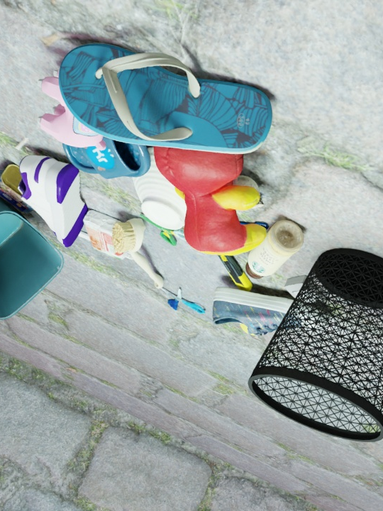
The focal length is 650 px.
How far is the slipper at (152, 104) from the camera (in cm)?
81.6
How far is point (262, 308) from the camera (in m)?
1.23
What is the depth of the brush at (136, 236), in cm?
133.3
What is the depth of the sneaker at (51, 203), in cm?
124.0
